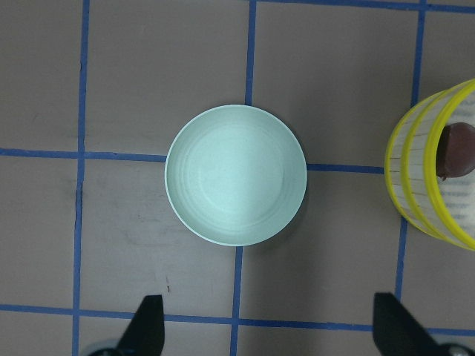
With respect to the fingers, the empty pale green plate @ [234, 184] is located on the left.
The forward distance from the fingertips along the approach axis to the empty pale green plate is 13.8 in.
